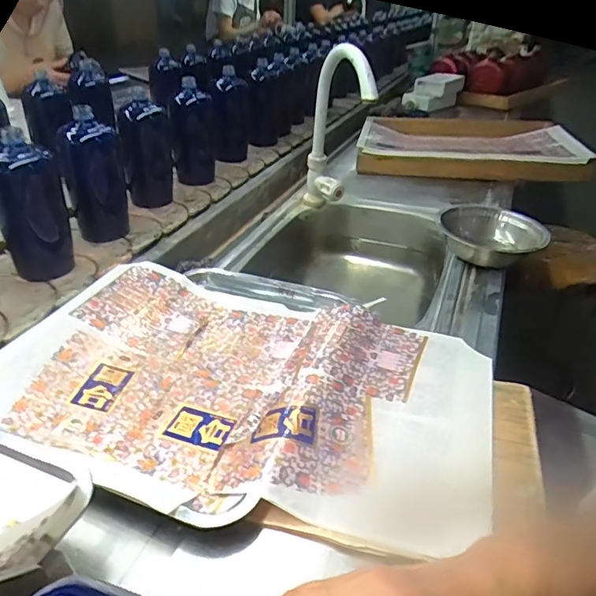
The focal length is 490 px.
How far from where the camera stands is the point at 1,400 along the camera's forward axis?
1.565ft

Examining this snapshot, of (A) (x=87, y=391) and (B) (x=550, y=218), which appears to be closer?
(A) (x=87, y=391)

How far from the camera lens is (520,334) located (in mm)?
1320

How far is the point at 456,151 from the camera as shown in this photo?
120.6 cm

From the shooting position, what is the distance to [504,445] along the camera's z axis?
0.452 m

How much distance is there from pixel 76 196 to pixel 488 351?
0.620 metres

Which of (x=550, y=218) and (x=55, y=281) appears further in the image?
(x=550, y=218)

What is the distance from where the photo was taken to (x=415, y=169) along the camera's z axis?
1.148 m

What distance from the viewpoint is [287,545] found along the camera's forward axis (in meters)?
0.401

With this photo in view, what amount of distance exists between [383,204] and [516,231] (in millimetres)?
291

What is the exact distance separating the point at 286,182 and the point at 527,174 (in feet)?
1.765

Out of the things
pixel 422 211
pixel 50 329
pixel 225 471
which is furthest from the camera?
pixel 422 211

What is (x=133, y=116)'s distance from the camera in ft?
2.700

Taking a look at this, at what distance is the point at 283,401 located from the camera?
1.591 ft

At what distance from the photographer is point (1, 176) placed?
0.608 m

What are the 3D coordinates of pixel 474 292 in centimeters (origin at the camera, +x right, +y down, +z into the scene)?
(24.8, -0.7, 69.6)

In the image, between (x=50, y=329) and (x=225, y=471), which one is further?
(x=50, y=329)

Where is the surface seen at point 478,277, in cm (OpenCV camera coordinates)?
(26.8, -3.0, 73.5)

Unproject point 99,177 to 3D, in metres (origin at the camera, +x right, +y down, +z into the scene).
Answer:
(-0.300, -0.182, 0.748)

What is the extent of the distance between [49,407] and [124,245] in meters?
0.337

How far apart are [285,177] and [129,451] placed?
770 mm

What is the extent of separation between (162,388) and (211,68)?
112.2cm

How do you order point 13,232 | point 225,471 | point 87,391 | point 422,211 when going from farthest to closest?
point 422,211
point 13,232
point 87,391
point 225,471
